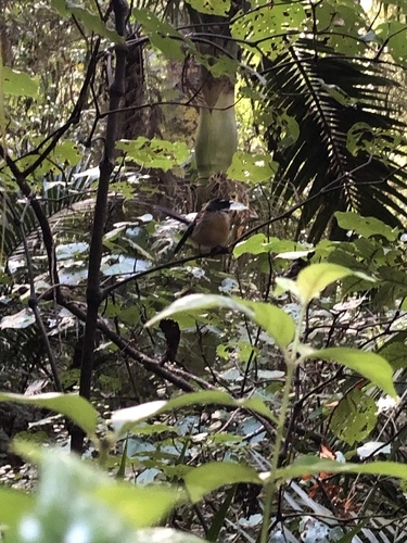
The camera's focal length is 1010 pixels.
depth check: point (x=317, y=140) beyond the broad leaf near (x=354, y=417)?
Answer: yep
What's the extra depth of point (x=369, y=248) beyond the green leaf near (x=183, y=401) in metres? Answer in a sentence.
Answer: The extra depth of point (x=369, y=248) over the green leaf near (x=183, y=401) is 0.69 m.
Is the sunlit leaf near (x=162, y=35) or is the shaded leaf near (x=361, y=365) the farther one from the camera? Answer in a sentence.
Answer: Given the sunlit leaf near (x=162, y=35) and the shaded leaf near (x=361, y=365), the farther one from the lens is the sunlit leaf.
What's the z-distance of point (x=403, y=46) from the camera in metres? Answer in a sentence.
Answer: By my estimate, point (x=403, y=46) is 1.34 m from the camera.
